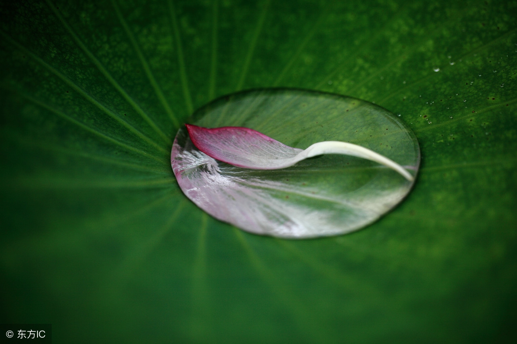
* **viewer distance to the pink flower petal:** 8.4 cm
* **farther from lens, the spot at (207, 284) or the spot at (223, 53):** The spot at (223, 53)
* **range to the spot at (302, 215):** 7.6 cm
